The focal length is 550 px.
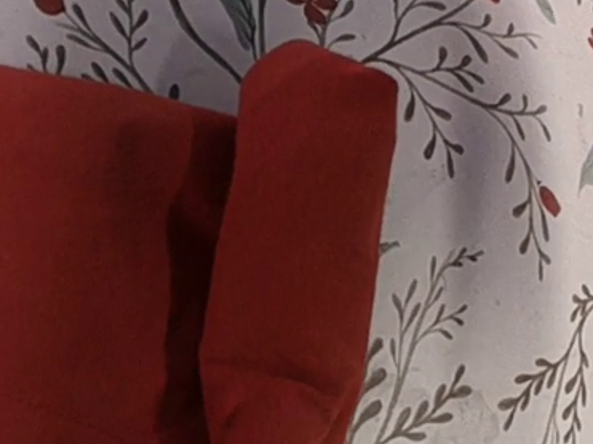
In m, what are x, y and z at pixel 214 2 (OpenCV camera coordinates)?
(-0.019, -0.053, 0.124)

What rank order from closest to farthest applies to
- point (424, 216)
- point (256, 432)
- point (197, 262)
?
point (256, 432)
point (197, 262)
point (424, 216)

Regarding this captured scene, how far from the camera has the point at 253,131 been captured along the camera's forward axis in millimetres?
93

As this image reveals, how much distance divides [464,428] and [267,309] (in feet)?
0.236

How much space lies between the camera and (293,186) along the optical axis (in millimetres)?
88

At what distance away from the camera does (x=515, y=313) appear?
0.139 metres

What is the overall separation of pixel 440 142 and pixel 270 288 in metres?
0.076

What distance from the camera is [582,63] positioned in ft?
0.594

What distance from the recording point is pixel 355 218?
0.293 ft

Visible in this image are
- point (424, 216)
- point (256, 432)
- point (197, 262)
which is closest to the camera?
point (256, 432)

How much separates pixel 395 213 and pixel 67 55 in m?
0.084

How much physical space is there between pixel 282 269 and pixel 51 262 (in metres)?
0.041

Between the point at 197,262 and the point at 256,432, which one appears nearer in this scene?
the point at 256,432

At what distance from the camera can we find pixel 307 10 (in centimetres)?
13.4

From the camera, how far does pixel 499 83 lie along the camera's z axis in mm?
157

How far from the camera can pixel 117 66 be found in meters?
0.111

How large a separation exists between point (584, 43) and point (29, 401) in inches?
8.40

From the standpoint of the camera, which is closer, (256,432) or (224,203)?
(256,432)

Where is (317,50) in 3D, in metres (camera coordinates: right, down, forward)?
(0.004, -0.031, 0.096)

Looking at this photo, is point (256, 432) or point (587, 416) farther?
point (587, 416)

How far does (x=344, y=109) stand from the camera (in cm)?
9.1

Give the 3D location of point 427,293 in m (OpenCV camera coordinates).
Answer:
(0.032, 0.017, 0.129)

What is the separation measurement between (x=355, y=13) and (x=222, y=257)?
0.085m
